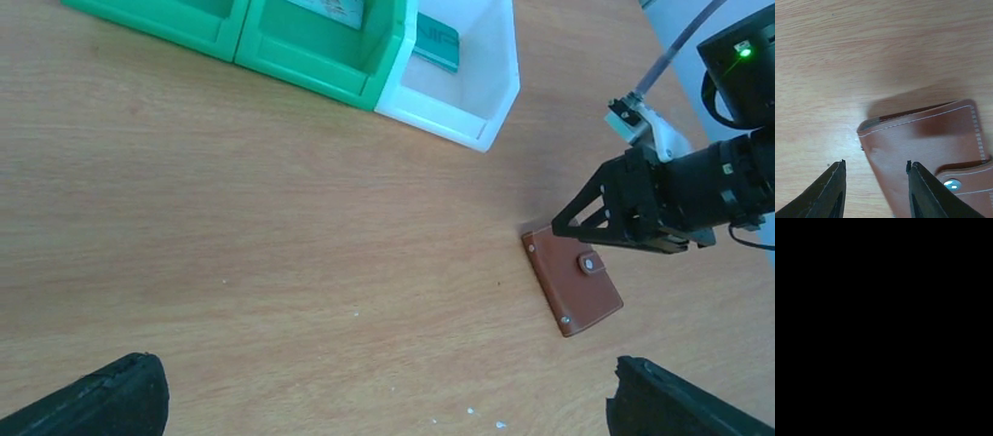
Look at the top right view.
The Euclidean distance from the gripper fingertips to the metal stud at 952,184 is 0.054 m.
